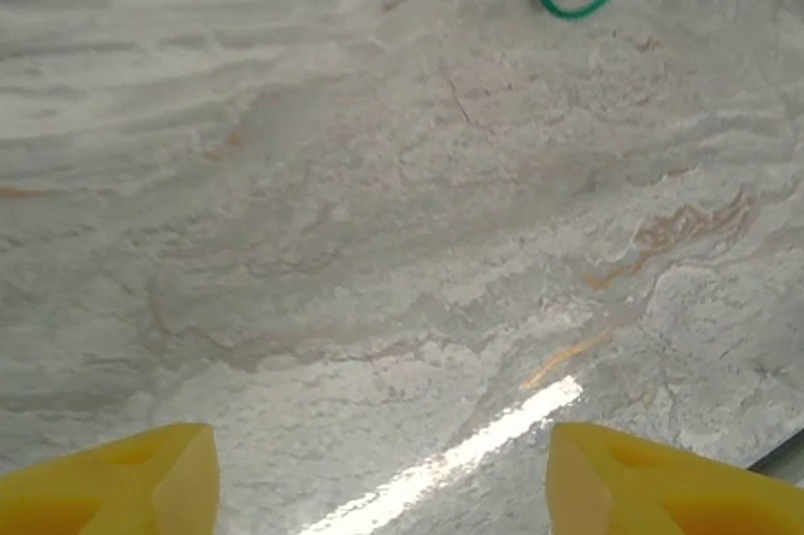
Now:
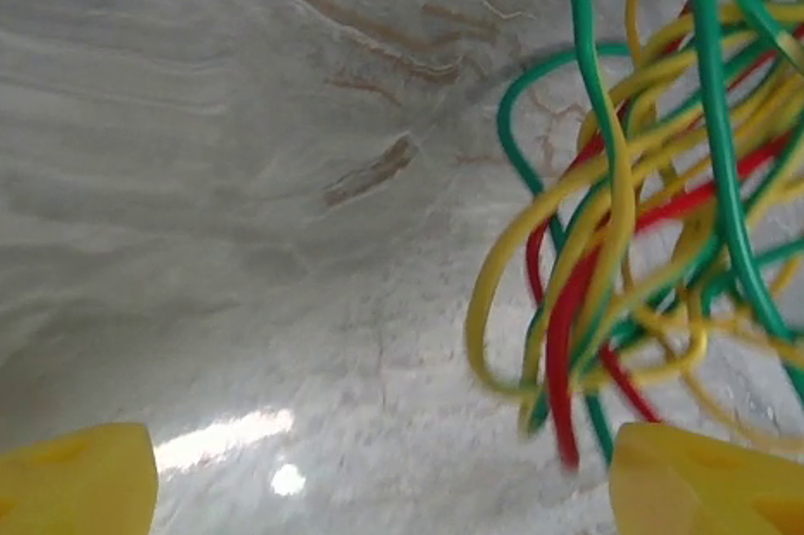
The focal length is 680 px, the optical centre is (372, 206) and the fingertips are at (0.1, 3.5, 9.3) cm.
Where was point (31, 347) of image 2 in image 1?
[251, 110]
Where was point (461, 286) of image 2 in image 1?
[501, 43]
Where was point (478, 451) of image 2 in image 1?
[557, 147]
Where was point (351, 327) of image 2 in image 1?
[427, 77]
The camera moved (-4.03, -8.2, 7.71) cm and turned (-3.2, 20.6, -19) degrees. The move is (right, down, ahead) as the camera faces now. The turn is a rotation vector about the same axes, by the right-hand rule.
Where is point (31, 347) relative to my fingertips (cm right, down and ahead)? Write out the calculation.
Match in image 1: (251, 110)
Lens distortion: small
Corrected for the turn = (251, 110) rotated by (3.2, -20.6, 19) degrees = (24, -28)
Disparity in y = -28 - 347 = -375 px
Pixels from centre = -28 - 206 = -234 px
Depth = (focal length * move down - pixels from centre * move ahead) / disparity = (680 * (-8.2) - (-234) * 7.71) / (-375) = (-5576 - (-1804.14)) / (-375) = -3771.86 / (-375) = 10.1 cm
Right of the camera = (x - centre x) * depth / focal length = (31 - 372) * 10.1 / 680 = -5.1 cm
Down from the camera = (y - centre y) * depth / focal length = (347 - 206) * 10.1 / 680 = 2.1 cm
From the fingertips = (right, down, depth) - fingertips = (-5.1, 2.1, 10.1) - (0.1, 3.5, 9.3) = (-5.2, -1.4, 0.8) cm
Between the fingers? no
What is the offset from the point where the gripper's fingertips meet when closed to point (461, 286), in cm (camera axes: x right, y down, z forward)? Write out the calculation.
Match in image 1: (501, 43)
Lens distortion: small
Corrected for the turn = (501, 43) rotated by (3.2, -20.6, 19) degrees = (311, 16)
Disparity in y = 16 - 286 = -270 px
Pixels from centre = 16 - 206 = -190 px
Depth = (focal length * move down - pixels from centre * move ahead) / disparity = (680 * (-8.2) - (-190) * 7.71) / (-270) = (-5576 - (-1464.9)) / (-270) = -4111.1 / (-270) = 15.2 cm
Right of the camera = (x - centre x) * depth / focal length = (461 - 372) * 15.2 / 680 = 2.0 cm
Down from the camera = (y - centre y) * depth / focal length = (286 - 206) * 15.2 / 680 = 1.8 cm
From the fingertips = (right, down, depth) - fingertips = (2.0, 1.8, 15.2) - (0.1, 3.5, 9.3) = (1.9, -1.7, 5.9) cm
Between the fingers? no
